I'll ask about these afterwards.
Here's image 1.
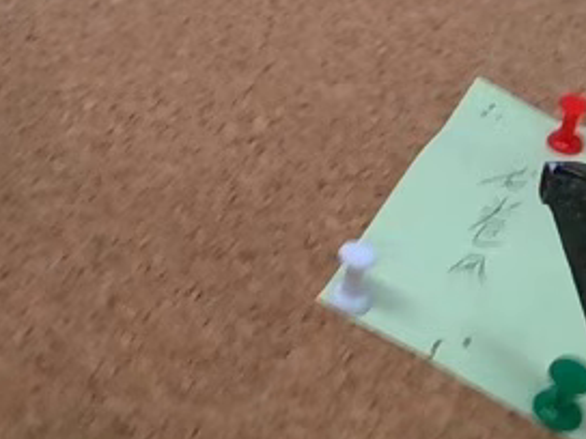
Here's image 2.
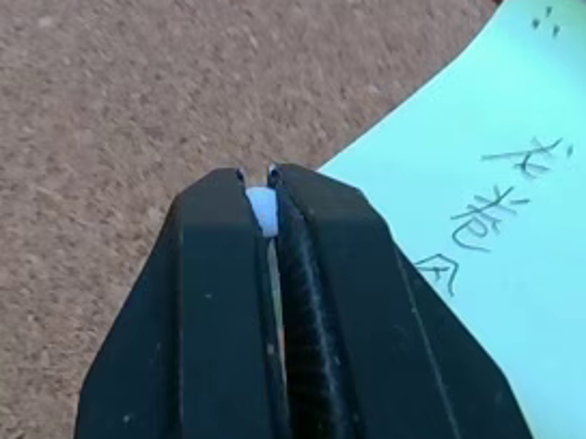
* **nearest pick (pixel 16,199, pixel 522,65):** pixel 16,199
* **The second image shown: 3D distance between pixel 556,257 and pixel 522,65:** 2 inches
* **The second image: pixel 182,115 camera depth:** 7 inches
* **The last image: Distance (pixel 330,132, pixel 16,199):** 3 inches
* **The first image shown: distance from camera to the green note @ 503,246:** 7 inches
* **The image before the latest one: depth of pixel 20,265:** 6 inches
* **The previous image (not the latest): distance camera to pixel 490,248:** 7 inches
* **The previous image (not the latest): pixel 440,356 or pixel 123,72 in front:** pixel 440,356
